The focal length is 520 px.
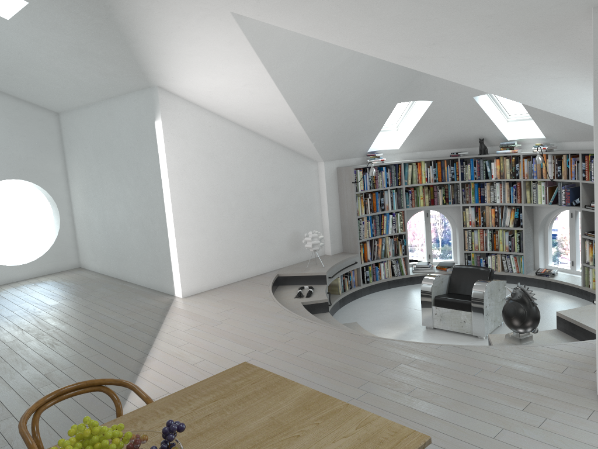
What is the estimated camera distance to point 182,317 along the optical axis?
226 inches

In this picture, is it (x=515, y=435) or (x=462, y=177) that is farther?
(x=462, y=177)

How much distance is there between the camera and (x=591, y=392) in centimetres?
344

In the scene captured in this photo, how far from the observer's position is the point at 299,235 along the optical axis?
309 inches

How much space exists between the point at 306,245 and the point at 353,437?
5633mm

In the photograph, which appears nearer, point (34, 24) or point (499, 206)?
point (34, 24)

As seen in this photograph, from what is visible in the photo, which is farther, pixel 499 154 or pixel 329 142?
pixel 499 154

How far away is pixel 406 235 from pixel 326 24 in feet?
16.9

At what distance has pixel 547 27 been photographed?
339 centimetres

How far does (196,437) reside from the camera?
1847 millimetres

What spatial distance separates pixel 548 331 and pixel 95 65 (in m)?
5.57

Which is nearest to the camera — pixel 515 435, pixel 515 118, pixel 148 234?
pixel 515 435

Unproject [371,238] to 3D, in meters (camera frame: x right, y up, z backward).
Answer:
(1.16, -0.48, -8.24)

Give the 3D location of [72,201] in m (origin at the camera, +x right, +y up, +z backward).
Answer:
(-3.83, 0.12, -8.74)

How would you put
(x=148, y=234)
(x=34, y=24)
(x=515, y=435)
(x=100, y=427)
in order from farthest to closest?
(x=148, y=234) > (x=34, y=24) > (x=515, y=435) > (x=100, y=427)

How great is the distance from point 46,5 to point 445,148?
619cm

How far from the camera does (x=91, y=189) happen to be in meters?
8.05

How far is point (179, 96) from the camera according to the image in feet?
20.9

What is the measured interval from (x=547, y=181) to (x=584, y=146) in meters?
0.69

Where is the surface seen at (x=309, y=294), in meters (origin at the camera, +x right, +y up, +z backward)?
(0.13, -1.11, -6.67)

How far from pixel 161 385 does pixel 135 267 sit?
3524 millimetres

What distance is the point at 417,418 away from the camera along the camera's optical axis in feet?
10.8

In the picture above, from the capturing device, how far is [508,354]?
411 centimetres
